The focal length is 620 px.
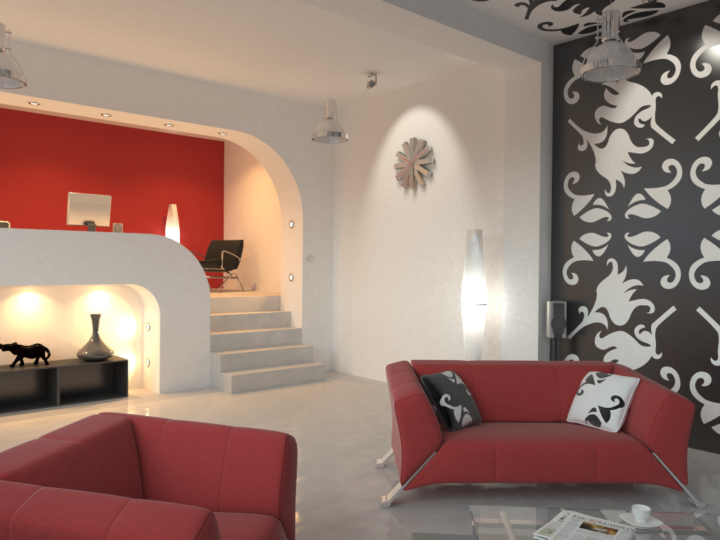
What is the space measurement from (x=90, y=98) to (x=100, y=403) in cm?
309

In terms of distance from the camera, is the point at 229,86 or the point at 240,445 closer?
the point at 240,445

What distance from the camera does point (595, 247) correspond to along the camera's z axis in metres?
5.54

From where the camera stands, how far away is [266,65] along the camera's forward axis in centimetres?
650

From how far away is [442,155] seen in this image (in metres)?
6.90

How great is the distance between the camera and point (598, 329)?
552 centimetres

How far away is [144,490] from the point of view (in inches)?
106

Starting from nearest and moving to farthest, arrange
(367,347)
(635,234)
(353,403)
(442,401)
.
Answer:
(442,401) → (635,234) → (353,403) → (367,347)

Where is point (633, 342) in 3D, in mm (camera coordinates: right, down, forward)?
(2318, 610, 5278)

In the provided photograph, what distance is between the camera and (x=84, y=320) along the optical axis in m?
6.71

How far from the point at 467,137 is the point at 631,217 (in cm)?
202

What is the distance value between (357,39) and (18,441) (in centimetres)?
447

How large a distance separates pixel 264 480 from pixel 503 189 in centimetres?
443

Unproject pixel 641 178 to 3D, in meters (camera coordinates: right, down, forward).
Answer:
(2.36, -0.77, 5.23)

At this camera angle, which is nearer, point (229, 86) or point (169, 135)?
point (229, 86)

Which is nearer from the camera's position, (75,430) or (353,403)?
(75,430)

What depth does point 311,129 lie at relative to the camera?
8099 mm

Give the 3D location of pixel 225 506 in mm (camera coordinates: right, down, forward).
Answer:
(-571, 1003, 2642)

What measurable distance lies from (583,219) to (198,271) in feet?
13.6

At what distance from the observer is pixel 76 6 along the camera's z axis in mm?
5061

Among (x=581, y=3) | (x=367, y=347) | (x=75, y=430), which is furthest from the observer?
(x=367, y=347)

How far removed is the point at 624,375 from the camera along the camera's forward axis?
424 centimetres

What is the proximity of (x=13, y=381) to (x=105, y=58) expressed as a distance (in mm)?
3387
